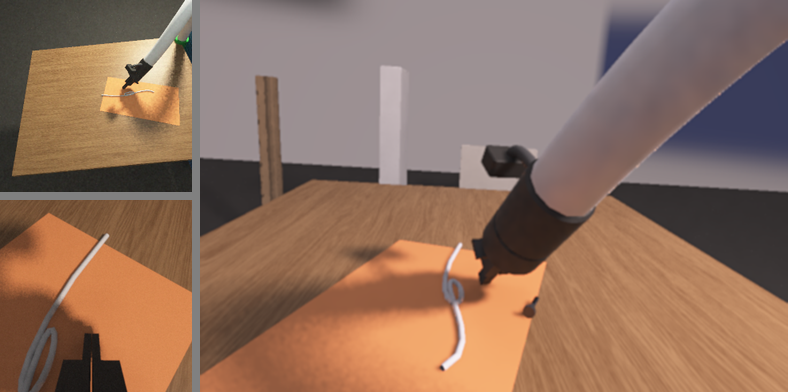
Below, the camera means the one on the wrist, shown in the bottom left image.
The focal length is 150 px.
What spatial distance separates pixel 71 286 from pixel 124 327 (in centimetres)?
7.0

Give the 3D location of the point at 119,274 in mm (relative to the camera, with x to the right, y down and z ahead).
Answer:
(26, -24, 174)

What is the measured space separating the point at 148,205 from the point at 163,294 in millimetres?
145

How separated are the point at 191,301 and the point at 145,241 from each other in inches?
3.52

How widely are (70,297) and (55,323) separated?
3.1 cm

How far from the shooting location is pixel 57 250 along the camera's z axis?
0.190m

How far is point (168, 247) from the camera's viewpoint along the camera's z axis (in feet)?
0.626

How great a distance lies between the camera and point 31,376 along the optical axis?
12.5cm

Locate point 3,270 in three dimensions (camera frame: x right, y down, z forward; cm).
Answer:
(-10.9, -3.0, 17.8)

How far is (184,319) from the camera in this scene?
150 millimetres

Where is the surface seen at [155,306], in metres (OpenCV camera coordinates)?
(0.060, 0.010, 0.157)

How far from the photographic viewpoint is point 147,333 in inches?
5.70

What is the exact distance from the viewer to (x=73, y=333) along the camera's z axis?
145 millimetres

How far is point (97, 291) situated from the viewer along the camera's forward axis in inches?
6.48

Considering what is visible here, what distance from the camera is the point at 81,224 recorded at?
211mm

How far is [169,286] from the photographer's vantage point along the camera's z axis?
166 mm

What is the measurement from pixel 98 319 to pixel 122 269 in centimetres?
6.5
